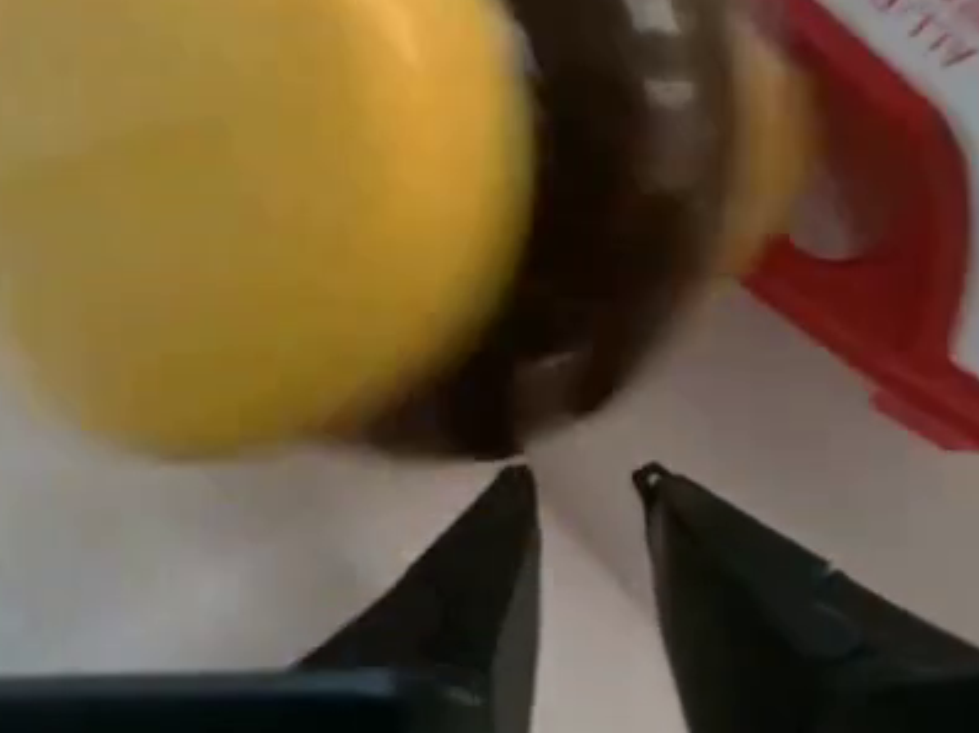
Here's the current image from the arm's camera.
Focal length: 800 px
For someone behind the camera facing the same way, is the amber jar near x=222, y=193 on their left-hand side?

yes

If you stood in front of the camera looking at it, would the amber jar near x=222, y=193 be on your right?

yes

